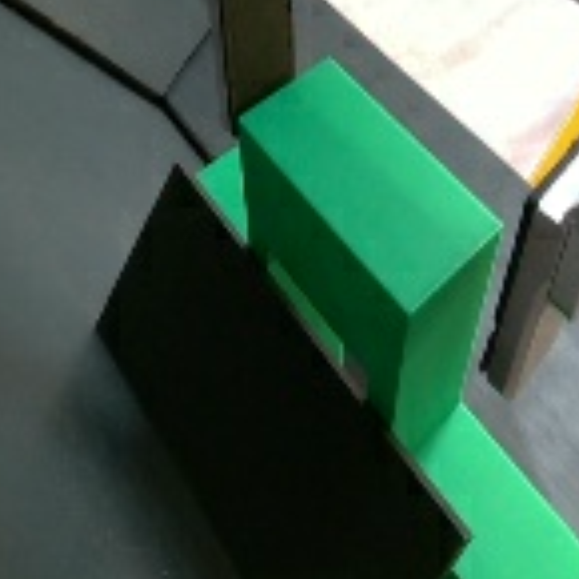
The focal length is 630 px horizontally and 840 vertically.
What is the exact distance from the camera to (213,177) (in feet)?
0.757

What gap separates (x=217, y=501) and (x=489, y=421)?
0.845 feet

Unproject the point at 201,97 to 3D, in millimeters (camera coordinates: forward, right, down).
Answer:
(539, -73, -120)

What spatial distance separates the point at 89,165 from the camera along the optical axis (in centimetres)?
31.5

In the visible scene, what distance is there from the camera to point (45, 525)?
5.20 inches

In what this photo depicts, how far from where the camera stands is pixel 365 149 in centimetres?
15.0

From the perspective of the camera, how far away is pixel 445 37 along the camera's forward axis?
625 millimetres

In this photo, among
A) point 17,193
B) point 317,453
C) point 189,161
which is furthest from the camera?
point 189,161

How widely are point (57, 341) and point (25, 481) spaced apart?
0.053 meters

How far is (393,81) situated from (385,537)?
0.458 m

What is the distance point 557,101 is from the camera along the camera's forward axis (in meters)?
0.582

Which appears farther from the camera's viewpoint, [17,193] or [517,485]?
[17,193]

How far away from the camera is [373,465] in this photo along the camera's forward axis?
0.486 feet

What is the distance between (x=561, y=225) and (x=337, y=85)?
0.075 m

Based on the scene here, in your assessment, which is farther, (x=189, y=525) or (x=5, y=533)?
(x=189, y=525)

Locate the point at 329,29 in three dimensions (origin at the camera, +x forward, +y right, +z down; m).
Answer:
(0.595, 0.038, -0.182)

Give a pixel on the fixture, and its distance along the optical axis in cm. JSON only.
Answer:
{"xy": [273, 485], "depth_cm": 16.2}

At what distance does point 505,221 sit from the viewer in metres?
0.474
